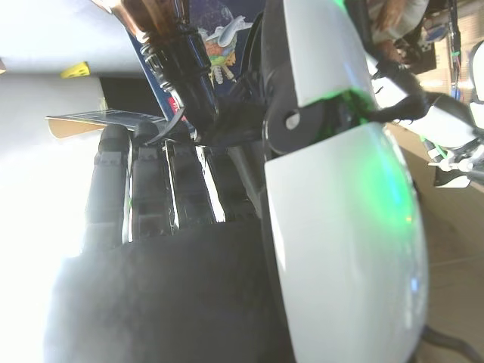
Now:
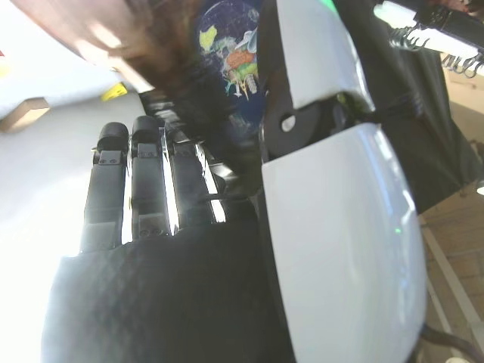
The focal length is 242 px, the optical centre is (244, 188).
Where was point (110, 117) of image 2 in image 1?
[69, 95]
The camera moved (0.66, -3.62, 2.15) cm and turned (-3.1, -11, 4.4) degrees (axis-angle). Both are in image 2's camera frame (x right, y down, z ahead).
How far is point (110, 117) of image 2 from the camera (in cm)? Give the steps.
Same point in image 1: (69, 95)
Lens distortion: too large to triangulate
Depth by eye ≈ 43.4 cm
